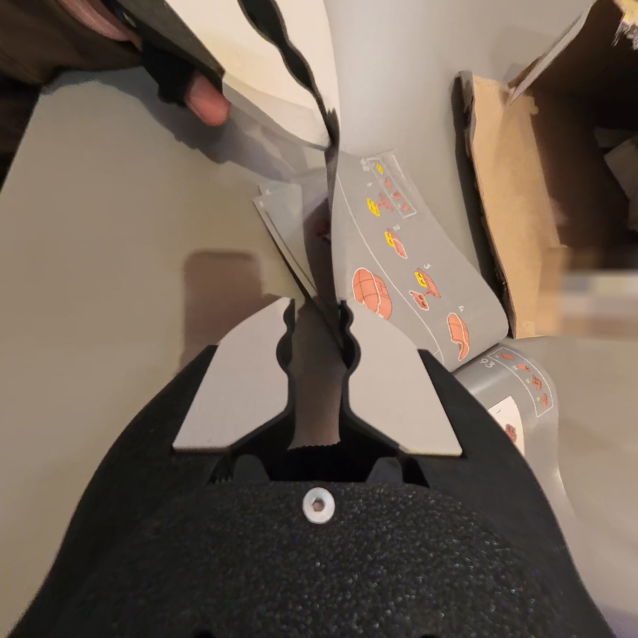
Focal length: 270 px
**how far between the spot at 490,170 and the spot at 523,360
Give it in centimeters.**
Roughly 17.8 centimeters in a straight line.

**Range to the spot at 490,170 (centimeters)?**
25.0 centimeters or so.

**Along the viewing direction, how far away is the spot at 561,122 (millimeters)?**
Its depth is about 287 millimeters.

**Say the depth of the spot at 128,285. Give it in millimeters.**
163 millimeters, roughly.

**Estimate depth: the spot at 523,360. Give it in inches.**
Roughly 7.7 inches from the viewpoint.

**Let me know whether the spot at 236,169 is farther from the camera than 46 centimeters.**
no

